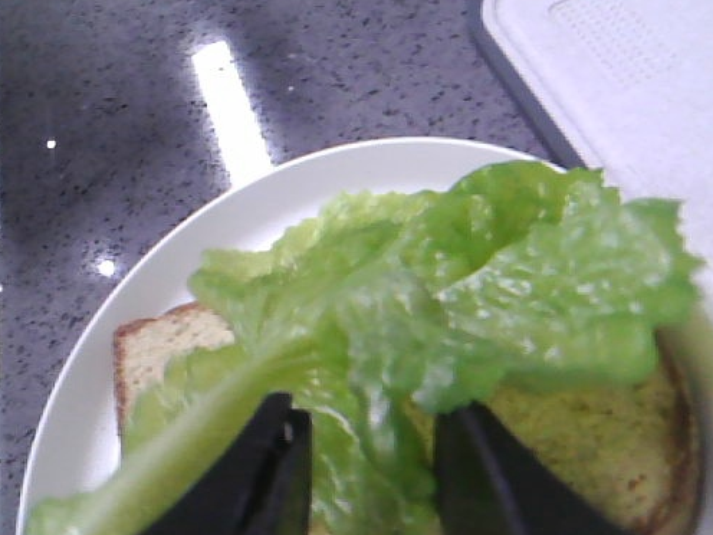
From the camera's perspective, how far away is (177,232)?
0.23 meters

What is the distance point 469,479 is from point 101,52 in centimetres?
29.9

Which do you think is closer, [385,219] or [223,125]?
[385,219]

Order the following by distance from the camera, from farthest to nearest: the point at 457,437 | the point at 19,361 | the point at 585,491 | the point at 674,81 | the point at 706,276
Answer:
the point at 19,361
the point at 674,81
the point at 706,276
the point at 585,491
the point at 457,437

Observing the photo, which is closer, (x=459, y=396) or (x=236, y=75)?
(x=459, y=396)

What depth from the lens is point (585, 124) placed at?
0.734 feet

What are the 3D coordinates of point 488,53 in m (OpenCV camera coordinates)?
(0.047, -0.077, 0.253)

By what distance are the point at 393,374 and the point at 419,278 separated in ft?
0.07

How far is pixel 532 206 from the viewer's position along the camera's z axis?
5.52 inches

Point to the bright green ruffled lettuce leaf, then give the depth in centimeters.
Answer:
(475, 292), 12.5 centimeters

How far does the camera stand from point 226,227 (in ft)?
0.77

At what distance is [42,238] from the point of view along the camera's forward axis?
0.28 metres

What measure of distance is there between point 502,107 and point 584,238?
127mm

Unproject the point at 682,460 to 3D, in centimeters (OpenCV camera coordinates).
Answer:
(7.0, 4.1, 15.4)

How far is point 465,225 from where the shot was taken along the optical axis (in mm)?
137

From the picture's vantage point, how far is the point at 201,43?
30.9 centimetres

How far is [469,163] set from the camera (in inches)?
8.30
